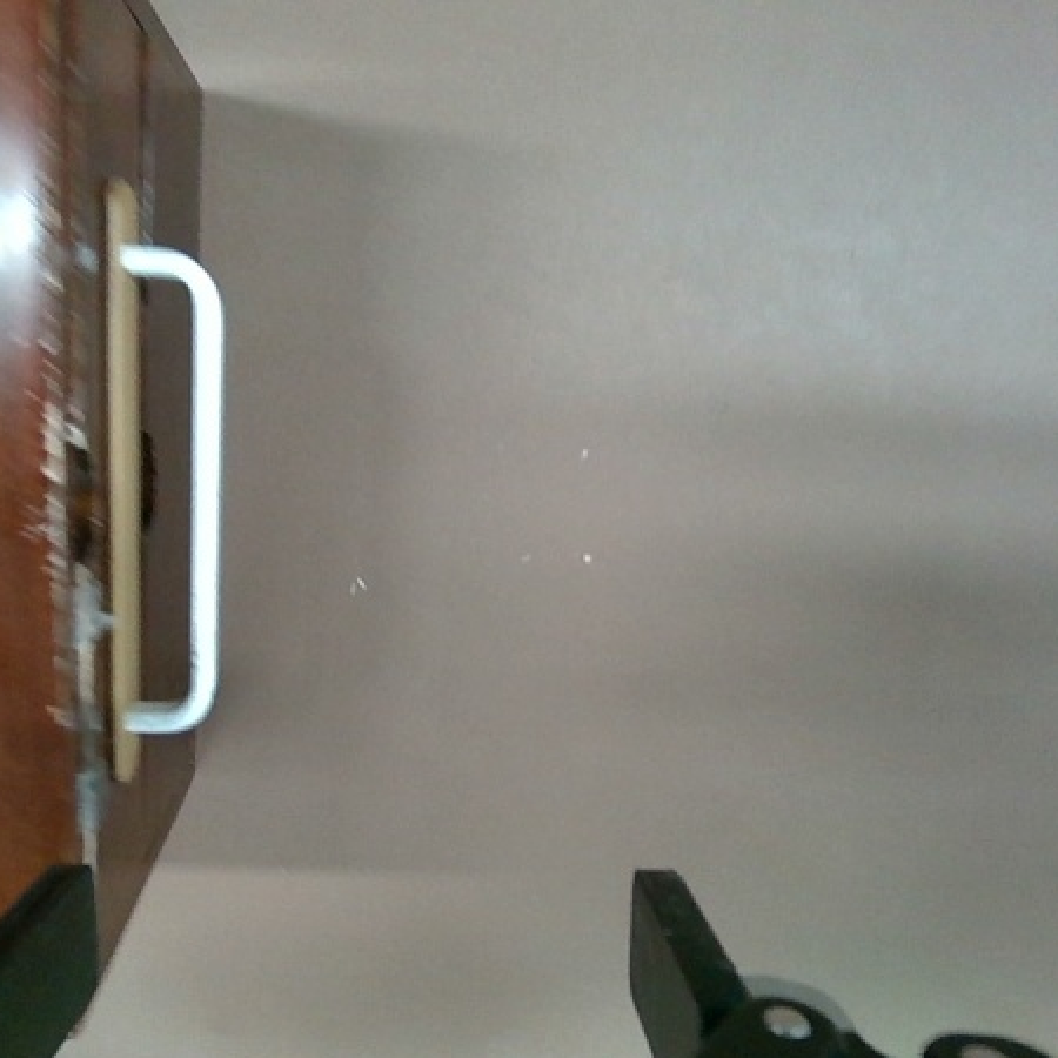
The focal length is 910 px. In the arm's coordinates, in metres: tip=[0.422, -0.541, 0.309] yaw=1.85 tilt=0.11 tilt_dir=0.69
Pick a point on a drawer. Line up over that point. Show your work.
Drawer: at (125, 480)
Where the gripper would land: (375, 581)
Error right in the picture ≈ -0.079 m
Error up in the picture ≈ 0.068 m
Picture right, in the arm's axes = (cos(yaw), sin(yaw)) = (cos(1.85), sin(1.85)) = (-0.276, 0.961)
Picture up, in the arm's axes = (-sin(yaw), cos(yaw)) = (-0.961, -0.276)
Move = error right × picture right + error up × picture up = -0.079 × (-0.276, 0.961) + 0.068 × (-0.961, -0.276) = (-0.044, -0.095) m
New position = tip + move = (0.422, -0.541) + (-0.044, -0.095) = (0.378, -0.636) m
Distance to move = √((-0.044)² + (-0.095)²) = 0.105 m
Lined up before the move (within 0.02 m)? 0.105 ≥ 0.02, so no
